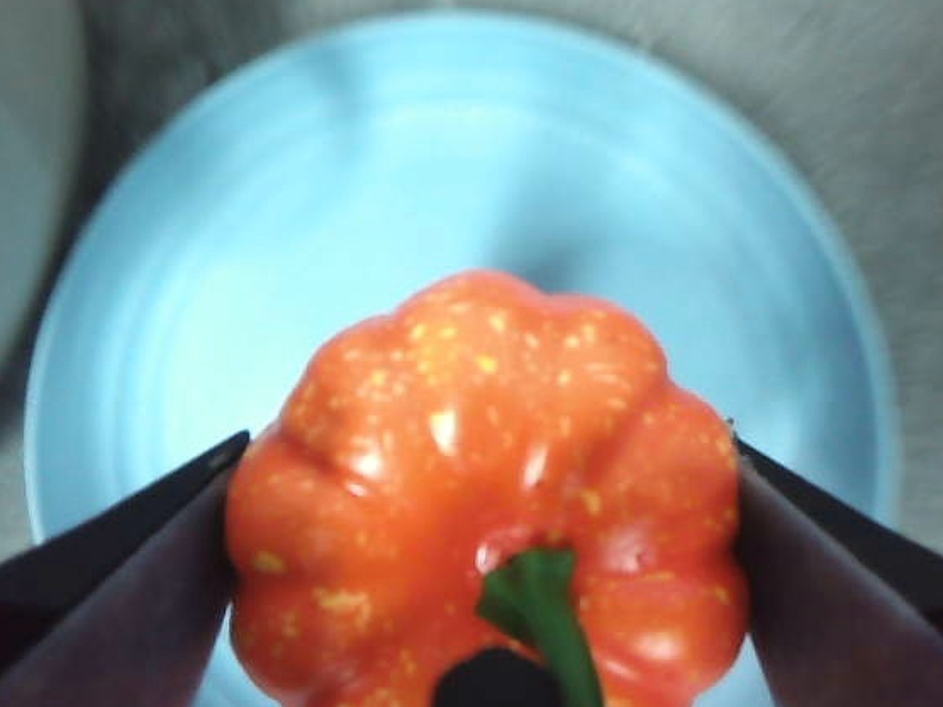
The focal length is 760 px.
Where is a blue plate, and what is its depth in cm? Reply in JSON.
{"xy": [387, 155], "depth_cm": 20.5}
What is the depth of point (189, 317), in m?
0.205
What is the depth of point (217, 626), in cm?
11.2
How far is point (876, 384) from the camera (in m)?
0.172
